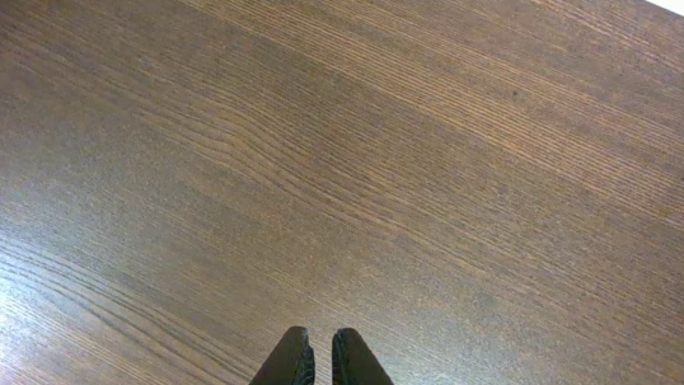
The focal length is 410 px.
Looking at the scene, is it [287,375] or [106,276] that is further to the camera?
[106,276]

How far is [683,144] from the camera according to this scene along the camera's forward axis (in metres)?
0.325

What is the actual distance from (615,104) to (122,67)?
393 millimetres

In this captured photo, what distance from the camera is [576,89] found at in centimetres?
32.7

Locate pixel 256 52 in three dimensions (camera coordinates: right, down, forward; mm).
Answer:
(-69, -113, 330)

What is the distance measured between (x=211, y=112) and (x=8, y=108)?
0.176 m

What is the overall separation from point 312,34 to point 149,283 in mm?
241

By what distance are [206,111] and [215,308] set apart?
0.159m

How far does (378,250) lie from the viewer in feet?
1.067

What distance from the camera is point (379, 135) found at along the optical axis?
328 mm

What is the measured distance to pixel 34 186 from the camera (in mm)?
329

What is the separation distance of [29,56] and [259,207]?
235 millimetres

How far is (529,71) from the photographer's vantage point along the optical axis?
32.8 centimetres

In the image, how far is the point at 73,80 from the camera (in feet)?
1.087

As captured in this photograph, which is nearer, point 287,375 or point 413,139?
point 287,375

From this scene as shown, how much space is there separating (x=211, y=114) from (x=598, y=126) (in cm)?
30.2

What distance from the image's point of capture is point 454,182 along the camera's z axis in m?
0.326

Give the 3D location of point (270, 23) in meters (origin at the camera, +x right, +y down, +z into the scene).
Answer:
(-0.058, -0.136, 0.331)

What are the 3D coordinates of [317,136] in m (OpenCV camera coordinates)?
(-0.020, -0.044, 0.328)

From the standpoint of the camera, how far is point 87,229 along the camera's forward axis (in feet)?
1.076
